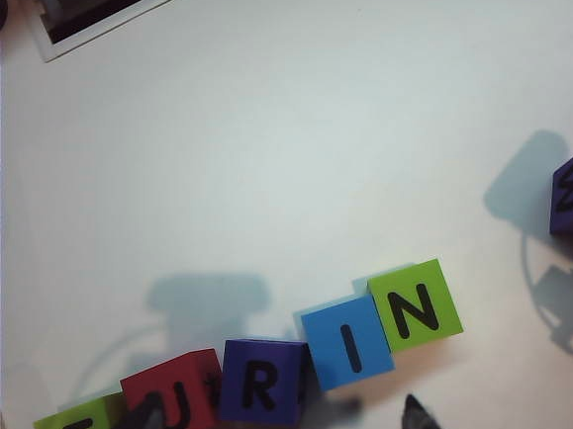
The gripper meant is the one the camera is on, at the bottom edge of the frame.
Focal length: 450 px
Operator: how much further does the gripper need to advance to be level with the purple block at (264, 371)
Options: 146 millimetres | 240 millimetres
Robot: 146 millimetres
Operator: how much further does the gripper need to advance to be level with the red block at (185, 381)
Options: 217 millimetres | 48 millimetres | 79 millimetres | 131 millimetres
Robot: 131 millimetres
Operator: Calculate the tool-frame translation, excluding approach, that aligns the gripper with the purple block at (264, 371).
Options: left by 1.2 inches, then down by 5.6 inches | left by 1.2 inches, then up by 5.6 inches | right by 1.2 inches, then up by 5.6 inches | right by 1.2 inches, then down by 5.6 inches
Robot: left by 1.2 inches, then down by 5.6 inches
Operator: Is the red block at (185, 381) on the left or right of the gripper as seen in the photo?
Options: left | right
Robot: left
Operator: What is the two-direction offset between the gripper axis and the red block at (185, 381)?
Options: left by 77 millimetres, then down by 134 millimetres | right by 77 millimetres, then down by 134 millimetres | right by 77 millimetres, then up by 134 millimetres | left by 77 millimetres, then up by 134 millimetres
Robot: left by 77 millimetres, then down by 134 millimetres
